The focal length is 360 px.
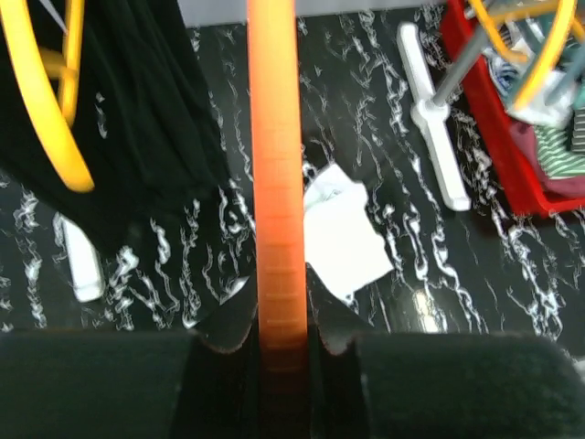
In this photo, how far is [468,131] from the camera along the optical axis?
2.099 ft

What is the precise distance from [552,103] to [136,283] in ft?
2.120

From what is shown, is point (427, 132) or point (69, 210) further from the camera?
point (427, 132)

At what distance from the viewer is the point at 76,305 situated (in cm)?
48.5

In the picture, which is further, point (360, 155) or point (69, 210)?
point (360, 155)

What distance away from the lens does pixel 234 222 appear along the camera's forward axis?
54.4cm

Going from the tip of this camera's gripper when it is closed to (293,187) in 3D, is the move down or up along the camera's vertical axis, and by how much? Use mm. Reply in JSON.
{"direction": "up", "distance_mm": 27}

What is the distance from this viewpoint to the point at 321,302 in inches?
3.94

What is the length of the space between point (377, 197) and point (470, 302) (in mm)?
215

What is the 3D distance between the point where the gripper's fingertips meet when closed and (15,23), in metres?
0.162

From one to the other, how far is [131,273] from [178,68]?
30.0 centimetres

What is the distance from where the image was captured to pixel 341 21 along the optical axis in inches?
27.10

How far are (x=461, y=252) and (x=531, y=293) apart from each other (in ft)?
0.415

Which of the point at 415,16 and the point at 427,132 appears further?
the point at 415,16

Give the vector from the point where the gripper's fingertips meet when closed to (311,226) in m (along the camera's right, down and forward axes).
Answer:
(0.027, -0.014, 0.358)

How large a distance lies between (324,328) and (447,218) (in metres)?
0.560

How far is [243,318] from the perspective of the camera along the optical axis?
0.086 m

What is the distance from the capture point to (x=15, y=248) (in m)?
0.500

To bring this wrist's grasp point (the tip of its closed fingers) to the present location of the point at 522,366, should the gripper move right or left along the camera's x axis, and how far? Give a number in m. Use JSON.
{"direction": "right", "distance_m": 0.023}

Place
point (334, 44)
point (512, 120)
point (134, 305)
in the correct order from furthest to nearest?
point (334, 44) → point (512, 120) → point (134, 305)

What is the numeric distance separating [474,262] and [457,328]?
11.1 cm

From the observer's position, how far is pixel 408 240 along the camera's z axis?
56.4 cm

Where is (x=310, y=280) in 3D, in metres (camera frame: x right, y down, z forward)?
(0.006, 0.020, 0.122)

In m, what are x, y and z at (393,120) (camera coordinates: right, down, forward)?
(0.177, -0.182, 0.631)

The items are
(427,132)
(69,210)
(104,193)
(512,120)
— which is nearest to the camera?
(69,210)

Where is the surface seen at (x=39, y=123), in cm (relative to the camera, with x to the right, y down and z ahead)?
(-12.4, -4.9, 17.2)

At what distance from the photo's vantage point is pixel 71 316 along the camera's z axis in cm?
48.1
